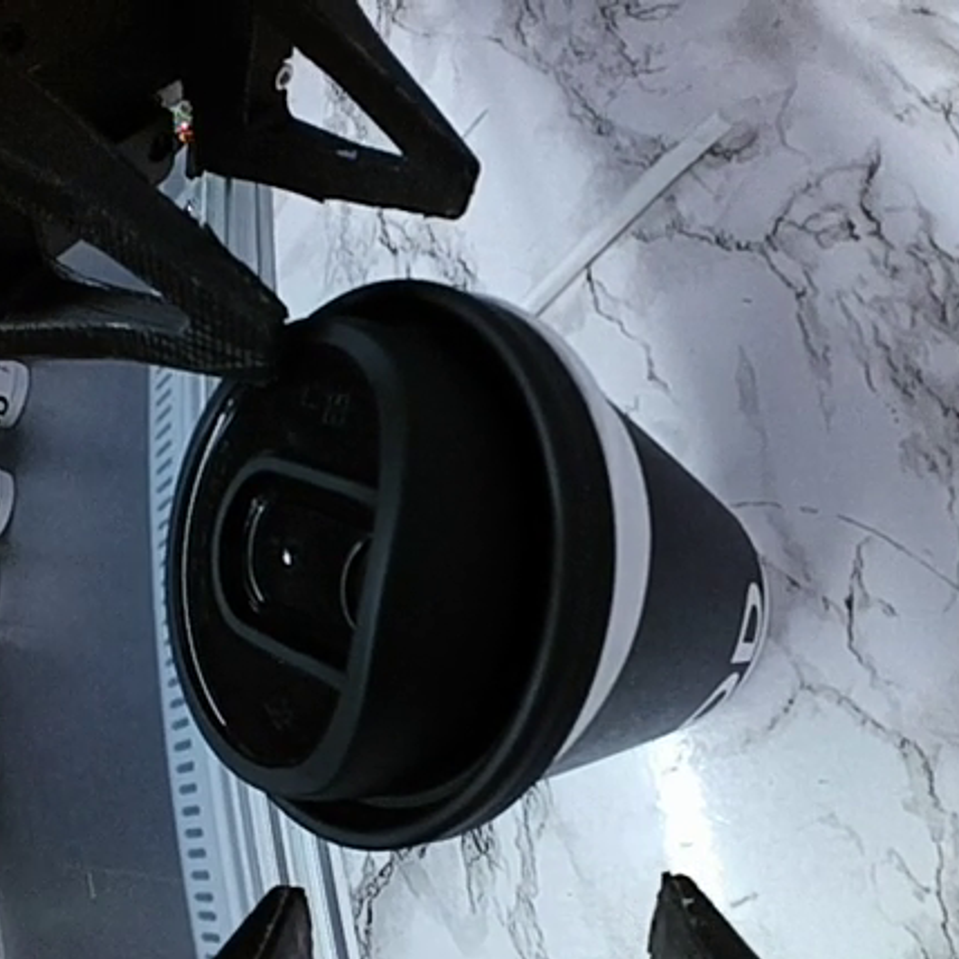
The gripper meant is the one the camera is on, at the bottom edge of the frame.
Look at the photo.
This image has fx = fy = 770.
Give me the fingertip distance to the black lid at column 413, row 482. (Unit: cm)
About 5.9 centimetres
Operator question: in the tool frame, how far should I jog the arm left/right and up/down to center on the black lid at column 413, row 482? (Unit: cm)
Left: 0.7 centimetres and up: 5.6 centimetres
